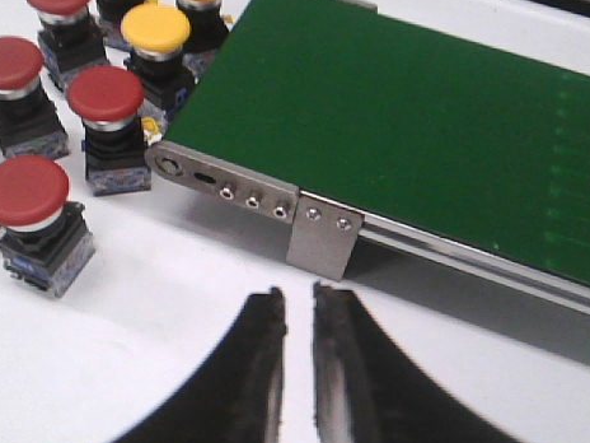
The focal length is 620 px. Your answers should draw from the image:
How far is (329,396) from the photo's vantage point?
10.0cm

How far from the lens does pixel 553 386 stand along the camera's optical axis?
0.339 meters

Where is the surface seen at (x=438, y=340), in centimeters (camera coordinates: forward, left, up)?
(34.6, -7.8, -6.5)

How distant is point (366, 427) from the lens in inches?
2.96

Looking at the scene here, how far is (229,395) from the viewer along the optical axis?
8.1 cm

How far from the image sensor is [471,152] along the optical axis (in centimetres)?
33.0

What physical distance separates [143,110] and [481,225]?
0.220 m

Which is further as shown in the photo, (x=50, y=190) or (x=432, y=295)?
(x=432, y=295)

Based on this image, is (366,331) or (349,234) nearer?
(366,331)

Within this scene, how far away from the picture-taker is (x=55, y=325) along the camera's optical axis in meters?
0.327

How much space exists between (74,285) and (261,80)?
0.493 feet

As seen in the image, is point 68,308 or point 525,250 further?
point 68,308

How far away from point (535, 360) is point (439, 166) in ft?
0.397

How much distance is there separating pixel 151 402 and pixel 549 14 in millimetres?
435

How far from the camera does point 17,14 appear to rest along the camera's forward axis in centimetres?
44.8

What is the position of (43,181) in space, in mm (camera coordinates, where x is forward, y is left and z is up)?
(285, 114, 18)

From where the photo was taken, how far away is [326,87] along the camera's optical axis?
0.344 m

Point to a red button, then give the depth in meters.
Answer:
[23, 191], 0.281 meters
